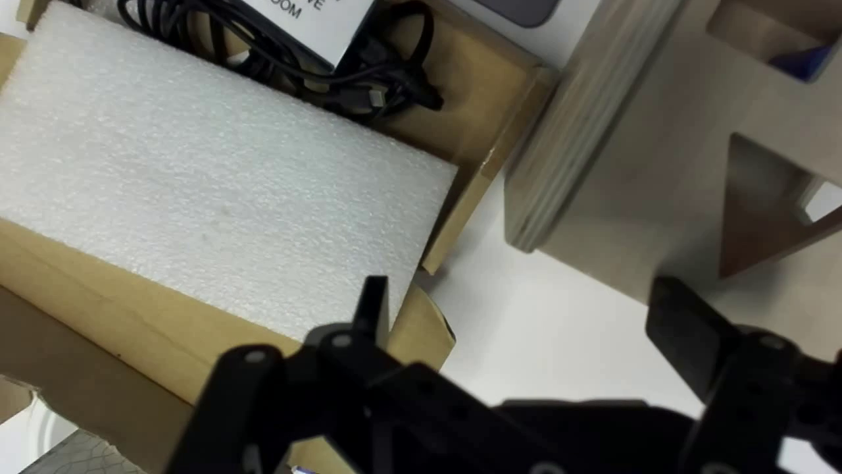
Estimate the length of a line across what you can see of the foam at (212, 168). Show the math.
Physical size ~ 11.0 cm
Endpoints: (164, 284), (249, 81)
Apparent size = sqrt((249 - 164)**2 + (284 - 81)**2) = 220 px
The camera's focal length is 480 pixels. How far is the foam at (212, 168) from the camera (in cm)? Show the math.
Depth = focal length * physical size / apparent size = 480 * 11.0 / 220 = 24.0 cm
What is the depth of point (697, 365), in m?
0.131
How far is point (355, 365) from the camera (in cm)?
10.6
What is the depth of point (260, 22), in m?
0.231
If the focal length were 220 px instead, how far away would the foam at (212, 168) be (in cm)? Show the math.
Depth = focal length * physical size / apparent size = 220 * 11.0 / 220 = 11.0 cm
